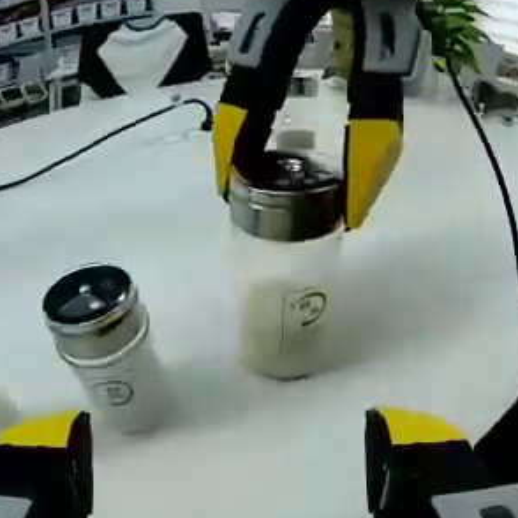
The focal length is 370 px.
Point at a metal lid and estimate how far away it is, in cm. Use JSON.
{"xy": [284, 198], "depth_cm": 14.2}
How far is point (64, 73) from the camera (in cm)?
262.3
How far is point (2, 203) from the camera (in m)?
0.454
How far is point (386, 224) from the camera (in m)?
0.343
